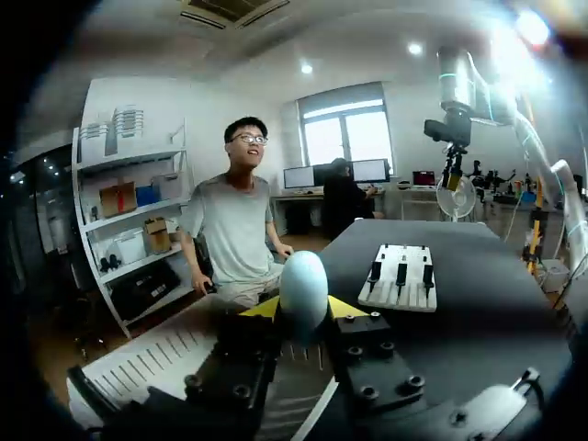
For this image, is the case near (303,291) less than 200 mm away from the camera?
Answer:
Yes
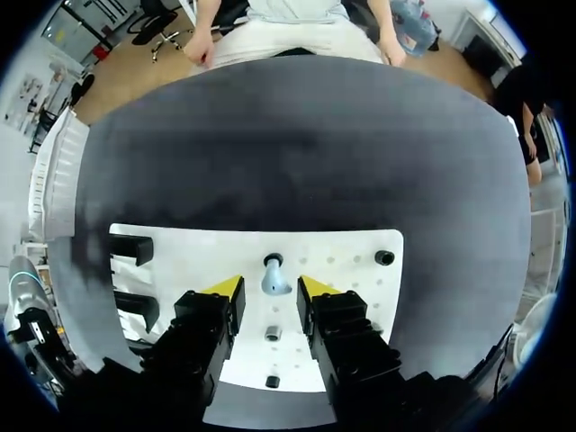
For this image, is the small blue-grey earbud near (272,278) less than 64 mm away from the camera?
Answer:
No
